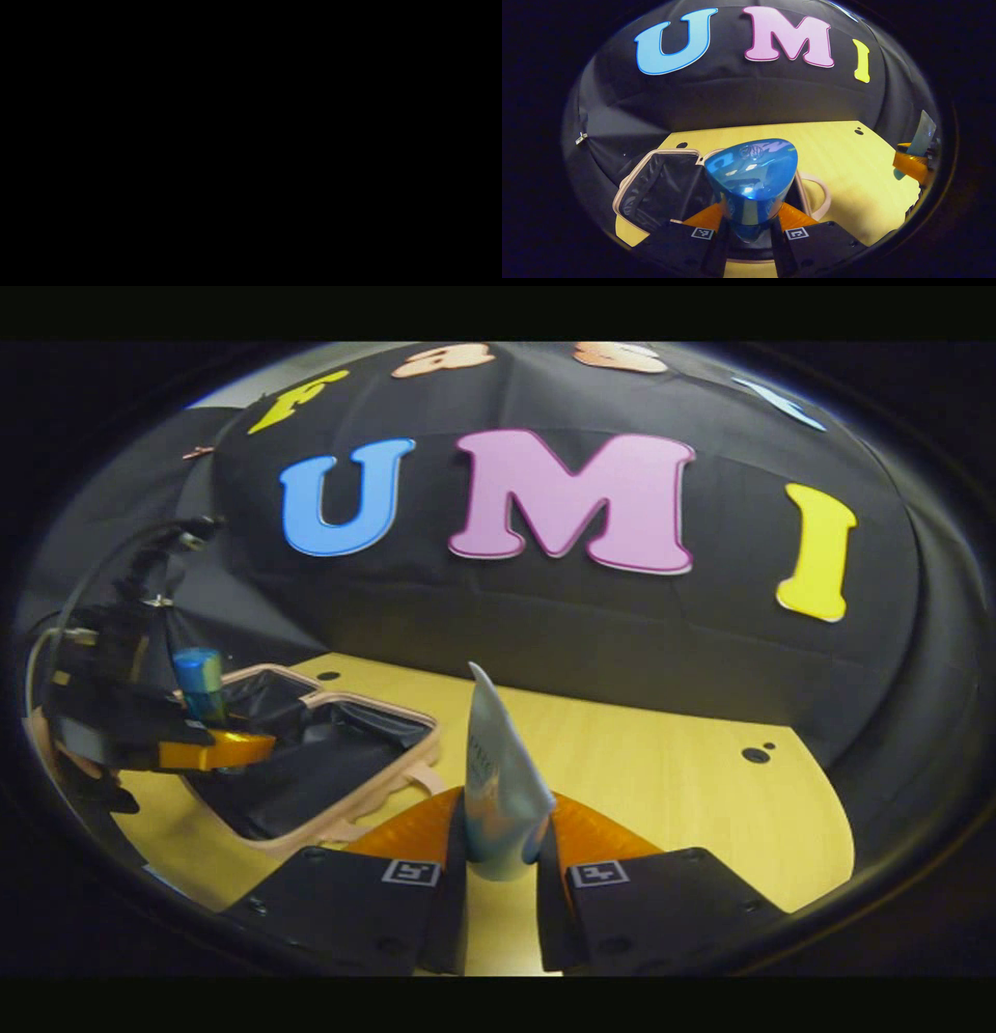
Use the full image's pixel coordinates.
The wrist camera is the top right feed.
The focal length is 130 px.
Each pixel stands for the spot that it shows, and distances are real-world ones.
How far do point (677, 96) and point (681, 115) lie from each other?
0.388 ft

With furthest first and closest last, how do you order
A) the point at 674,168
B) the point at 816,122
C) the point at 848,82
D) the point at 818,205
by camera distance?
the point at 816,122, the point at 848,82, the point at 674,168, the point at 818,205

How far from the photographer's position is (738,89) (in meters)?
0.442

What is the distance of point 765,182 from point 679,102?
1.719ft

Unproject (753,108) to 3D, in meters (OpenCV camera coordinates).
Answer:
(0.016, -0.146, 0.517)

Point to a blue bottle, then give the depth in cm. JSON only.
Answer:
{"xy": [751, 182], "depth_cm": 6.1}

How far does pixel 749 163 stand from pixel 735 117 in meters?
0.500

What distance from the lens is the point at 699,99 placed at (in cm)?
45.6

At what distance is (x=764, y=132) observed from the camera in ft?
1.828

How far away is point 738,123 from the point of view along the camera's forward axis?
1.887ft

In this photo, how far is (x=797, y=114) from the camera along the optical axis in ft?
1.805

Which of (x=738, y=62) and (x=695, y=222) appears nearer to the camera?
(x=695, y=222)

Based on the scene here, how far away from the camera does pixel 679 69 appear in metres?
0.326

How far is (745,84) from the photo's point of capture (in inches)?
16.79

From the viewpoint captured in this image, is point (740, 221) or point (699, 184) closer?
point (740, 221)

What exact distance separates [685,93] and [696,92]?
0.044 meters

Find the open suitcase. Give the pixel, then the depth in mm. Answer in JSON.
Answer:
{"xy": [656, 189], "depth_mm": 240}

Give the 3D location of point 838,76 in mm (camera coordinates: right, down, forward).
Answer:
(386, -316, 394)

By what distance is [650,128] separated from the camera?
53.5 centimetres
